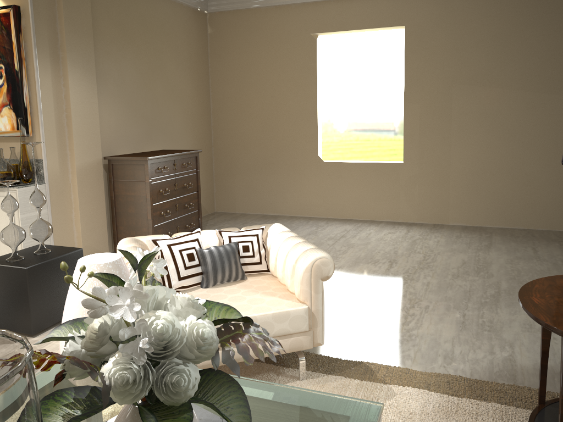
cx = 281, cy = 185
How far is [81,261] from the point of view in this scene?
1.45 metres

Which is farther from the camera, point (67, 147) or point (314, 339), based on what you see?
point (67, 147)

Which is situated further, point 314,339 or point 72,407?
point 314,339

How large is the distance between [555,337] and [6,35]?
3.78m

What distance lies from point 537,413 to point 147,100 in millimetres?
3846

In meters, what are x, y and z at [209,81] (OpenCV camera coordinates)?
(-0.82, -1.18, 5.55)

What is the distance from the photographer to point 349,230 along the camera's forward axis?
4.67 metres

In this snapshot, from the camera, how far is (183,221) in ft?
14.1

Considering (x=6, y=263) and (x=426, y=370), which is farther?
(x=6, y=263)

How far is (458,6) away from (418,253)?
237 centimetres

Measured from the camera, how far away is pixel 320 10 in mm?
4987

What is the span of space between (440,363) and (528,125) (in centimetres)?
308

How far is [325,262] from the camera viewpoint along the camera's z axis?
197 cm

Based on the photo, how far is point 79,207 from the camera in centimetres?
366

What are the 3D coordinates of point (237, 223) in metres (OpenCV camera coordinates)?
(-0.46, 0.40, 5.10)

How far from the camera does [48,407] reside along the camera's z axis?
100 centimetres

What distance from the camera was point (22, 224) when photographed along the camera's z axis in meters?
3.26

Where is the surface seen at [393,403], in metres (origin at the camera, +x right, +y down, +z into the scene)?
(0.42, 0.83, 1.84)

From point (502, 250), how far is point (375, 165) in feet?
5.10

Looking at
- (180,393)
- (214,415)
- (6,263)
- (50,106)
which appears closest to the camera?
(180,393)

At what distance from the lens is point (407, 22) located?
471 centimetres

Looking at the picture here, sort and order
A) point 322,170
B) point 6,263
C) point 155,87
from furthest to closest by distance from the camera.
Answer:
point 322,170
point 155,87
point 6,263

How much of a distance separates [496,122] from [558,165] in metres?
0.66
